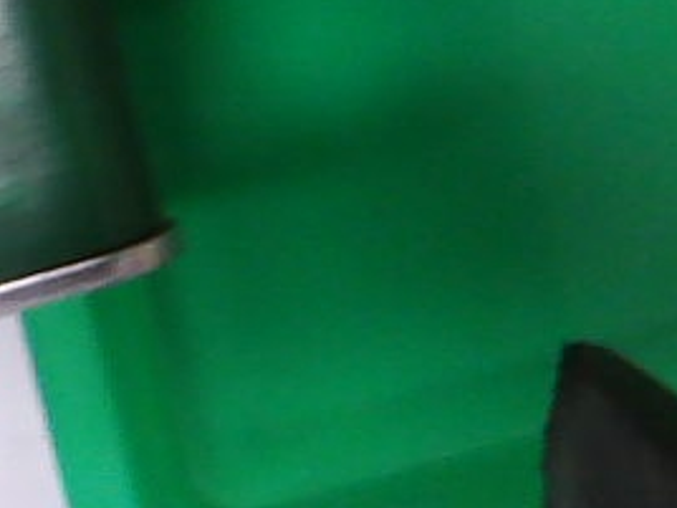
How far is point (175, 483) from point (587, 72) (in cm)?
12.6

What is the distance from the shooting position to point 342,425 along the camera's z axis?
0.284 meters

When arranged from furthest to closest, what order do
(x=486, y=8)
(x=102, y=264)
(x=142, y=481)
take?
1. (x=486, y=8)
2. (x=142, y=481)
3. (x=102, y=264)

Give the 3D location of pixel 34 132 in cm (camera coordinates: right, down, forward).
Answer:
(-4.8, -1.9, 19.4)

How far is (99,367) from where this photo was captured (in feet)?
0.792

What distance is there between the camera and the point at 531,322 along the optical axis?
28.8 centimetres

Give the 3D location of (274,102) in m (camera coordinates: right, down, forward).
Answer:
(-0.014, -0.032, 0.267)

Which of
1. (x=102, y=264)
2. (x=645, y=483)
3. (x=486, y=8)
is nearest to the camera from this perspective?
(x=645, y=483)

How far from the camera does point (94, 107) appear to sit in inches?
7.72

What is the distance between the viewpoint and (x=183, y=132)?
0.265 m

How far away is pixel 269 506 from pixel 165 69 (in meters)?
0.099

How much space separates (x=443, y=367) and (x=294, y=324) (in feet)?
0.113

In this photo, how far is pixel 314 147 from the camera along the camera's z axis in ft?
0.889

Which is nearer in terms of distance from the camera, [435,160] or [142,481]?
[142,481]

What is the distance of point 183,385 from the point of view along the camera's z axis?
275mm

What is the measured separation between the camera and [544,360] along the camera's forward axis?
290 mm

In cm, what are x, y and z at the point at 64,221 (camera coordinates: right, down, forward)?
(-4.4, -0.5, 19.7)

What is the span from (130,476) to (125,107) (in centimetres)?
8.2

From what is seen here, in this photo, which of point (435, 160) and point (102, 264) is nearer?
point (102, 264)

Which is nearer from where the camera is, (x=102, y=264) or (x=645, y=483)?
(x=645, y=483)

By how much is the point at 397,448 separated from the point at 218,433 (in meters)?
0.040

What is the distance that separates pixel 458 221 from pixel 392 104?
2.9 cm

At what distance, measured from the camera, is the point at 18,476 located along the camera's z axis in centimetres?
27.4
